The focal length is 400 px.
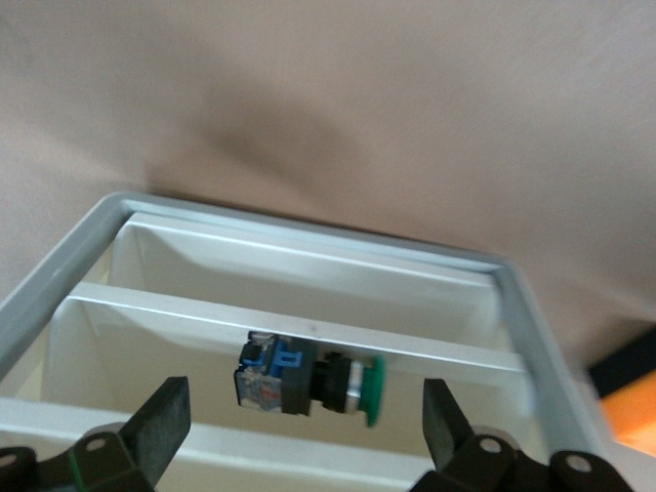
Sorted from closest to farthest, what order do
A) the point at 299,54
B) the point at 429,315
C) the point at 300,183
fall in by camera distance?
1. the point at 299,54
2. the point at 300,183
3. the point at 429,315

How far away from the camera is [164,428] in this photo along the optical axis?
127 mm

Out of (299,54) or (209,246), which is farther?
(209,246)

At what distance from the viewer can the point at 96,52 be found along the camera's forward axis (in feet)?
0.73

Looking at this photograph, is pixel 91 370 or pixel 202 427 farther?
pixel 91 370

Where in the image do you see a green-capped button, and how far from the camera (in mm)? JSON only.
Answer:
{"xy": [308, 381], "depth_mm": 203}

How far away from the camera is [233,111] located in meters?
0.23

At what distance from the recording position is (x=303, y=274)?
0.28m

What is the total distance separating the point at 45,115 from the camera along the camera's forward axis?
24.9 centimetres

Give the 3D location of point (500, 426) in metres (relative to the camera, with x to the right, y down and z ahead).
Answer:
(0.095, 0.099, 0.221)

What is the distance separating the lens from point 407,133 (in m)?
0.23

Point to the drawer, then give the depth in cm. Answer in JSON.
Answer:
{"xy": [288, 277], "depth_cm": 28.0}

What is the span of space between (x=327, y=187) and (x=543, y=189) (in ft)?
0.44

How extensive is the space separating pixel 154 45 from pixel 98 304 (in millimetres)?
143

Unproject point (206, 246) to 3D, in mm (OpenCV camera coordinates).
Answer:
(-84, -3, 267)

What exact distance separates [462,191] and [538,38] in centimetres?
9.0

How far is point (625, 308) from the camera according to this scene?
299 mm

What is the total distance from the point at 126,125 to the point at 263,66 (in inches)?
3.90

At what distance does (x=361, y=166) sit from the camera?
0.815ft
